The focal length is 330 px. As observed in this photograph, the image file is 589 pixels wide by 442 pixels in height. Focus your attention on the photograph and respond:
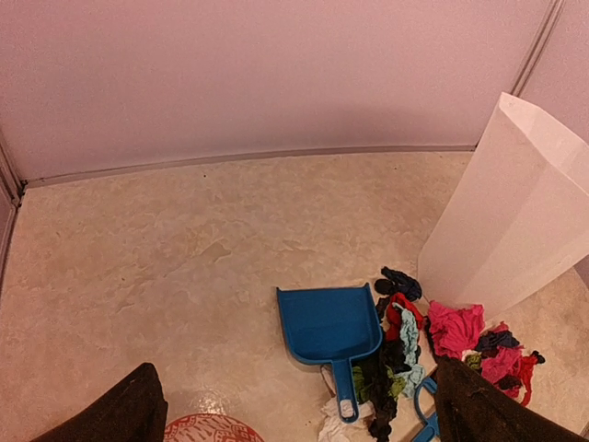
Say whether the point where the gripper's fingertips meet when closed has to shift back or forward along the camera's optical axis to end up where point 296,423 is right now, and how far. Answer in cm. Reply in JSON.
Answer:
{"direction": "forward", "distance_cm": 21.9}

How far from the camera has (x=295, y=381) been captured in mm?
347

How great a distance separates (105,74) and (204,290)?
13.92 inches

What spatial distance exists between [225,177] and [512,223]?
0.44 meters

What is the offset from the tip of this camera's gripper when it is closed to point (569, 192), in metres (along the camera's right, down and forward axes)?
(0.249, -0.077, 0.129)

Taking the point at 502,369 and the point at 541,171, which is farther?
the point at 502,369

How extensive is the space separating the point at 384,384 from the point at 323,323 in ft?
0.37

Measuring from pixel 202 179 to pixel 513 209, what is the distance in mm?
464

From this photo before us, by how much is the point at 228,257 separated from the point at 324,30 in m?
0.39

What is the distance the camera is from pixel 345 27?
479 millimetres

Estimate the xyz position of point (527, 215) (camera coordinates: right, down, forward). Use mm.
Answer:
(233, -6, 270)

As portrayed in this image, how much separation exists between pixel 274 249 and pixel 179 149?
263mm

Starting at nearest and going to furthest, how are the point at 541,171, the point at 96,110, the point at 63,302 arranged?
the point at 541,171 → the point at 63,302 → the point at 96,110

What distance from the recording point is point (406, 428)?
1.061 feet

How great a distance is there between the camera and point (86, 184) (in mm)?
478

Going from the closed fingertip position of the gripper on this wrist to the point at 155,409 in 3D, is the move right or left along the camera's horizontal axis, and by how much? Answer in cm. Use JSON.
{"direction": "left", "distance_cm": 4.7}

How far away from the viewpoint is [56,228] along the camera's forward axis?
0.41 metres

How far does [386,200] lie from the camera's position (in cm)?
59.2

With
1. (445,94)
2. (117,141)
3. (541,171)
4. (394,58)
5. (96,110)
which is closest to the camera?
(541,171)

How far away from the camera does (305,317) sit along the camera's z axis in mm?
403

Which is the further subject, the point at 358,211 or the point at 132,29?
the point at 358,211

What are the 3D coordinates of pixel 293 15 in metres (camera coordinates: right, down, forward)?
(-0.004, -0.320, 0.436)

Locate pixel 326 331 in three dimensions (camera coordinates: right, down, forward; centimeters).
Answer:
(3.8, 13.8, 39.2)

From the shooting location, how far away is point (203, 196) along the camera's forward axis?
51.1 centimetres

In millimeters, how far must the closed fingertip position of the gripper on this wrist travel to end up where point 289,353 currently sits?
295

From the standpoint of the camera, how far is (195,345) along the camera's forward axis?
1.156 feet

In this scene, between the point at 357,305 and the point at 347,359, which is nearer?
the point at 347,359
